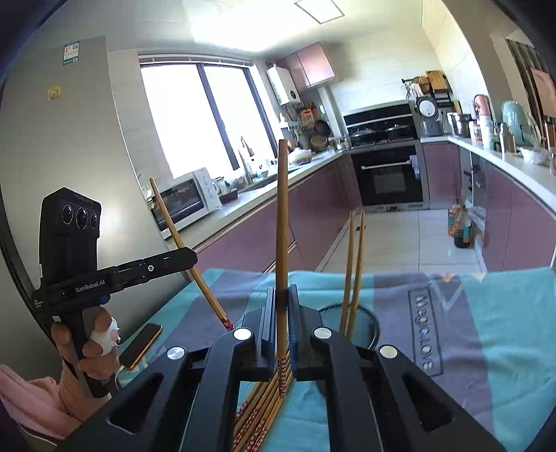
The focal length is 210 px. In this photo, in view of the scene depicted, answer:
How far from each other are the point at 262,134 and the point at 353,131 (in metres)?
1.138

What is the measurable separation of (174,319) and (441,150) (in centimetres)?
244.7

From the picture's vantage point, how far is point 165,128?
1268 millimetres

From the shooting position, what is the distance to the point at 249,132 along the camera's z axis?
206.3cm

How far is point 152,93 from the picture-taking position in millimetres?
1126

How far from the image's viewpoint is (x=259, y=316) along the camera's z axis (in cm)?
8.9

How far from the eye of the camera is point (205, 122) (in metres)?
1.588

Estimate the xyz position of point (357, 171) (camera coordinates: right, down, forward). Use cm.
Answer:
(88.2, -79.4, 223.0)

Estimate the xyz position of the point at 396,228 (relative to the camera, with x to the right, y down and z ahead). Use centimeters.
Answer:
(115.2, -11.7, 187.5)

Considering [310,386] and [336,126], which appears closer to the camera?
[310,386]

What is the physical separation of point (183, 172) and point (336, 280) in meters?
1.455

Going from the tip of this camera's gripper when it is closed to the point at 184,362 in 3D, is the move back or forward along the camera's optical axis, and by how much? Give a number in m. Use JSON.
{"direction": "back", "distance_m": 0.071}

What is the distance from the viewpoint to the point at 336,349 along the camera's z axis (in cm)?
6.5

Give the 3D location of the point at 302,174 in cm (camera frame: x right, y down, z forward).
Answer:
(16.5, -47.6, 146.3)

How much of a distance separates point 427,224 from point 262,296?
6.540 feet

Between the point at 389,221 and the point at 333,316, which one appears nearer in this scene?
the point at 333,316

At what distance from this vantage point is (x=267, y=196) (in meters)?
1.130

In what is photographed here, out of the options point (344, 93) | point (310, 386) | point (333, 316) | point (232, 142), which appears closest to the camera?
point (310, 386)

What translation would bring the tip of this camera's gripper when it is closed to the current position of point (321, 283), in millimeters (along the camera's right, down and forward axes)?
(81, 47, 273)

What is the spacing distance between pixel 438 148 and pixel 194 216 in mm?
2254

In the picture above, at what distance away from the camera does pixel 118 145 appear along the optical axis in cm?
47.8

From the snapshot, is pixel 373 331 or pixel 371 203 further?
pixel 371 203

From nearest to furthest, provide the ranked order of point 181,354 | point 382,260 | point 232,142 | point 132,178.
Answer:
point 181,354, point 132,178, point 382,260, point 232,142

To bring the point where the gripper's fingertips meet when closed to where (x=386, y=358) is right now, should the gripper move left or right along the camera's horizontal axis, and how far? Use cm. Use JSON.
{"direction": "right", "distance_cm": 3.4}

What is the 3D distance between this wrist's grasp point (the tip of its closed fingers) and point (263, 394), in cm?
19.3

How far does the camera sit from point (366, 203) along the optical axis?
2.368m

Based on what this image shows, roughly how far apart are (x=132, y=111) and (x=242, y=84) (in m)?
1.476
